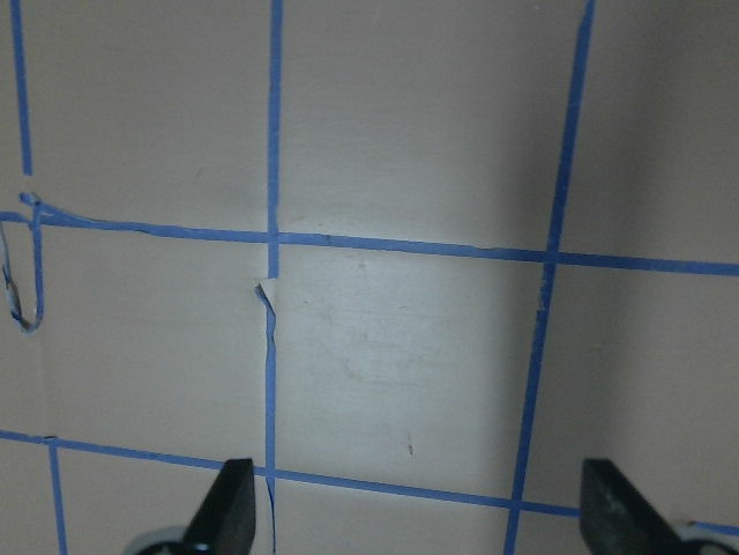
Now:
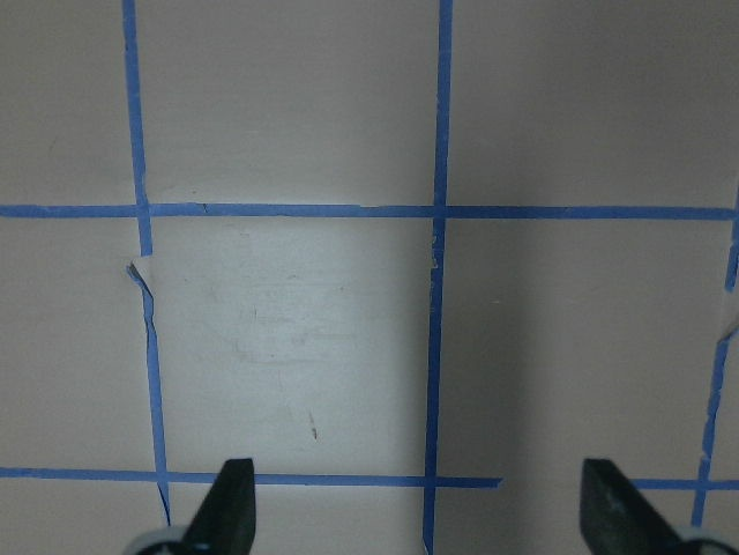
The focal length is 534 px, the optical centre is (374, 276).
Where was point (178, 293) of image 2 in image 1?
[298, 313]
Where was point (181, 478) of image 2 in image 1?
[287, 475]
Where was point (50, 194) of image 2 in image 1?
[192, 218]
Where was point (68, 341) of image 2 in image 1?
[198, 347]
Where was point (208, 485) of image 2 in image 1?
[310, 484]
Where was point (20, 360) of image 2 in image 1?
[156, 359]
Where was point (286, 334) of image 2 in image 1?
[393, 358]
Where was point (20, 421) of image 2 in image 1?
[151, 412]
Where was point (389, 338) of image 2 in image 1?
[489, 370]
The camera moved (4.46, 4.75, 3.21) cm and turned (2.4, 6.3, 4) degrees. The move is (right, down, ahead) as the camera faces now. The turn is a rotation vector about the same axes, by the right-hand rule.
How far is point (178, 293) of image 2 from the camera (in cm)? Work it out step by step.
Match in image 1: (298, 313)
Lens distortion: small
With the camera's turn undone = (298, 313) rotated by (-2.4, -6.3, -4) degrees = (240, 344)
Parallax in x = 240 − 178 = 62 px
Pixels from centre = 240 − 374 = -134 px
Depth = (focal length × move right − pixels from centre × move ahead) / parallax = (534 × 4.46 − (-134) × 3.21) / 62 = (2381.64 − (-430.14)) / 62 = 2811.78 / 62 = 45.4 cm
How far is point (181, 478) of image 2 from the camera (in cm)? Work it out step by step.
Match in image 1: (287, 475)
Lens distortion: small
With the camera's turn undone = (287, 475) rotated by (-2.4, -6.3, -4) degrees = (239, 514)
Parallax in x = 239 − 181 = 58 px
Pixels from centre = 239 − 374 = -135 px
Depth = (focal length × move right − pixels from centre × move ahead) / parallax = (534 × 4.46 − (-135) × 3.21) / 58 = (2381.64 − (-433.35)) / 58 = 2814.99 / 58 = 48.5 cm
